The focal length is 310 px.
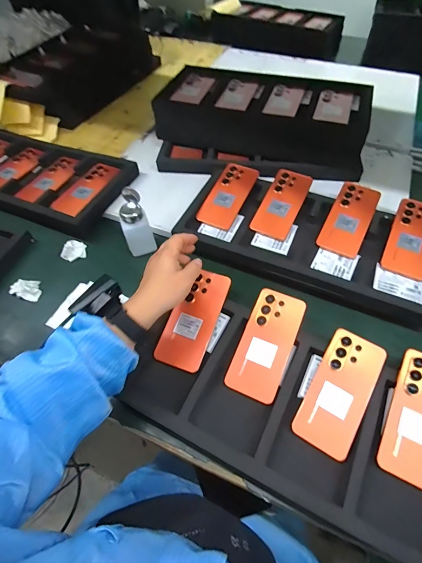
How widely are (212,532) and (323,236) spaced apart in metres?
0.48

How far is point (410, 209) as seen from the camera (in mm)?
583

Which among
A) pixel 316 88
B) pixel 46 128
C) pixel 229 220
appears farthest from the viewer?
pixel 46 128

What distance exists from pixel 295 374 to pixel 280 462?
0.12 metres

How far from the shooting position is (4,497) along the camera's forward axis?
0.27m

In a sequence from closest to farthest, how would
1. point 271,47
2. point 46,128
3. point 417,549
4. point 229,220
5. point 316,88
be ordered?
1. point 417,549
2. point 229,220
3. point 316,88
4. point 46,128
5. point 271,47

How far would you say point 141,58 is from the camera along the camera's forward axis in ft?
3.21

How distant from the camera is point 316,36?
104.4 centimetres

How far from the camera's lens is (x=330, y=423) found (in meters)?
0.43

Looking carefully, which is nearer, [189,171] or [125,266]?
[125,266]

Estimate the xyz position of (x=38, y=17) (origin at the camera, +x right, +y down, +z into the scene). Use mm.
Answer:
(-474, -730, 879)

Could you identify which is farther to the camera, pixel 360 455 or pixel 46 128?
pixel 46 128

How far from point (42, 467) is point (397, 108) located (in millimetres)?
1119

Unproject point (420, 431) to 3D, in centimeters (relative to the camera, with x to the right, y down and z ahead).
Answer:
(27.8, 19.8, 40.9)

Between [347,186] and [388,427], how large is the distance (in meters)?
0.44

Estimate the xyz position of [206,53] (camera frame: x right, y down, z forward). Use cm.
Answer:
(-1.5, -80.0, 109.3)

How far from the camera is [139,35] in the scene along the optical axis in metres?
0.95

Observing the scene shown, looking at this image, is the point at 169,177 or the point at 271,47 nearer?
the point at 169,177

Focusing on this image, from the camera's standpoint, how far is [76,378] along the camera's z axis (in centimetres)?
34.6

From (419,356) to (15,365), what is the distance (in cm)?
51.5

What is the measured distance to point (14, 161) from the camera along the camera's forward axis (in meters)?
0.74

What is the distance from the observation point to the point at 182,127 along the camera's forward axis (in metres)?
0.72

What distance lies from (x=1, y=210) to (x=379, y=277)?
72.0cm
